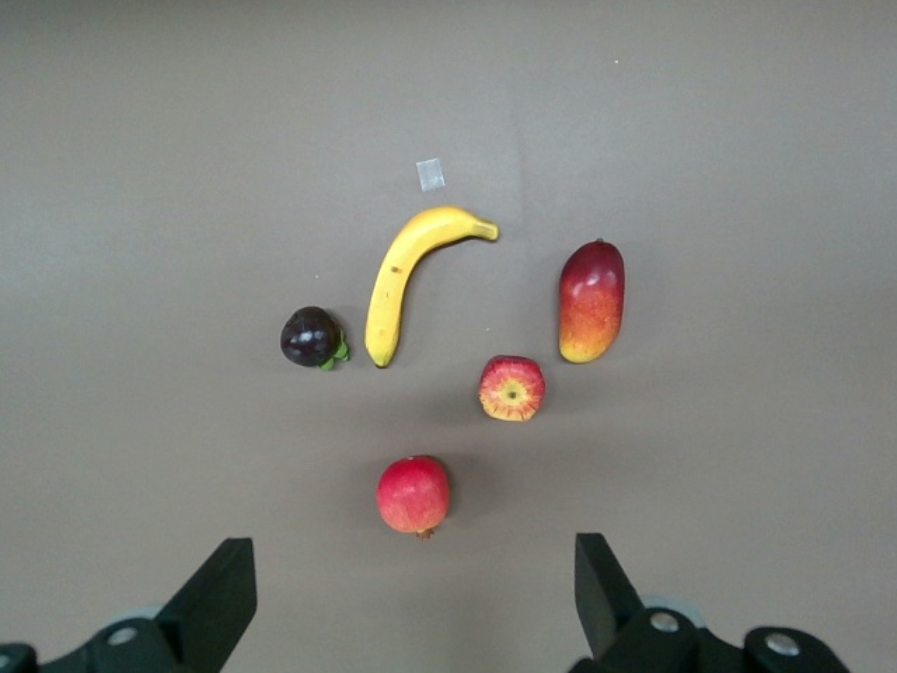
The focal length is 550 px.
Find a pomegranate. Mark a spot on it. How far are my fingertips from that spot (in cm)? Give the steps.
Where the fingertips would meet: pixel (418, 548), depth ≈ 16.4 cm
Pomegranate: pixel (415, 495), depth ≈ 54.5 cm
Ahead = object depth - fingertip depth = 54.5 - 16.4 = 38.1 cm
Right of the fingertips ≈ -2.7 cm
Down from the fingertips ≈ 9.1 cm
Total distance = √(ahead² + right² + down²) = √(38.1² + (-2.7)² + 9.1²) = 39.3 cm
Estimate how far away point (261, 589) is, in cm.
64.4
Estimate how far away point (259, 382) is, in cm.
60.7
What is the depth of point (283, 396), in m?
0.61
